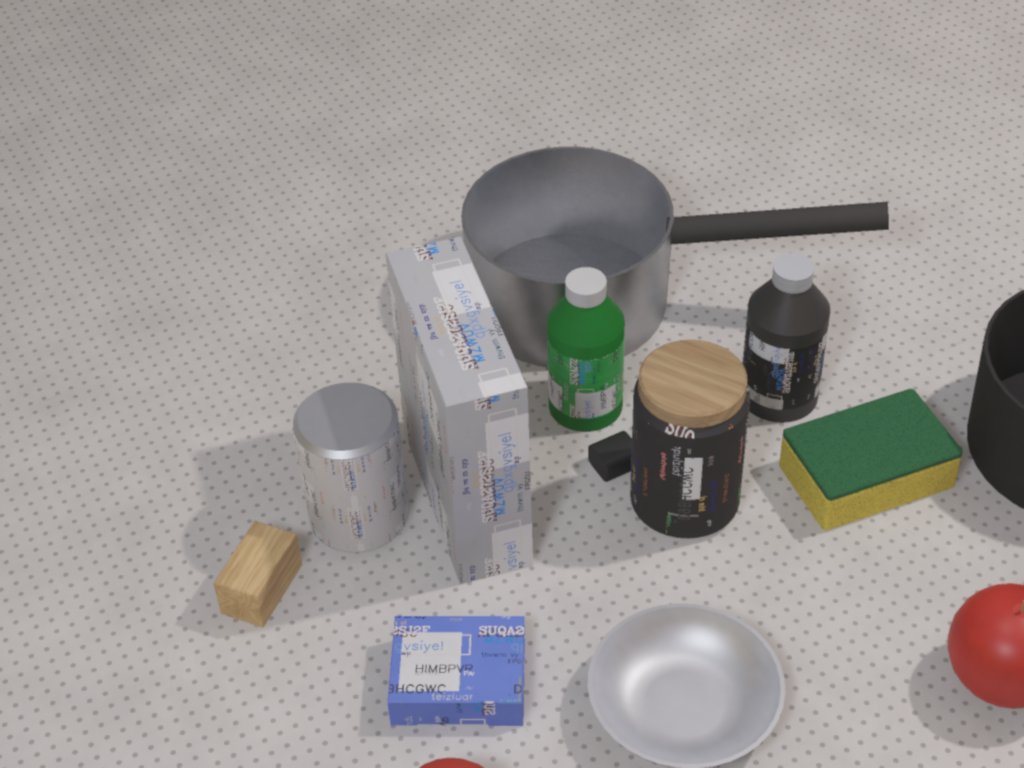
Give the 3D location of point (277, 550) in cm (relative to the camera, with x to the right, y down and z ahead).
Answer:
(-16.6, 11.8, 121.7)

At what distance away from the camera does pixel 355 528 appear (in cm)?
123.8

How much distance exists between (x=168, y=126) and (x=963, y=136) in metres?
0.741

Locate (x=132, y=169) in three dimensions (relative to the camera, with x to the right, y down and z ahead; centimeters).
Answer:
(-34.9, -19.7, 158.5)

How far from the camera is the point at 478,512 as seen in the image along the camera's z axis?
1189 millimetres

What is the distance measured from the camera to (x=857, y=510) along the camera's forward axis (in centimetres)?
125.9

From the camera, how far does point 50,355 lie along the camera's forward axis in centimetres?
141.7

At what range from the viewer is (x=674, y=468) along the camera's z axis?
1204 mm

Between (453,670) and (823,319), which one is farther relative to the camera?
(823,319)

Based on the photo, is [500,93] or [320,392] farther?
[500,93]

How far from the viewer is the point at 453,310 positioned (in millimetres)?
1168

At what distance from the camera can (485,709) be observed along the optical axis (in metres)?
1.141

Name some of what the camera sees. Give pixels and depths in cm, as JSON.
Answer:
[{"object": "jar", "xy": [688, 438], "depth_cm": 117.9}, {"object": "block", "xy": [258, 574], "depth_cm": 120.3}]

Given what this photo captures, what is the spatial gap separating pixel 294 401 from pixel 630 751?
426 mm

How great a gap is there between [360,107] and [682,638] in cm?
68.3

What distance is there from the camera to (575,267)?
4.815 ft

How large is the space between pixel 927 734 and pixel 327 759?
0.397 m

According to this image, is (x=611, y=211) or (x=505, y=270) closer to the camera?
(x=505, y=270)
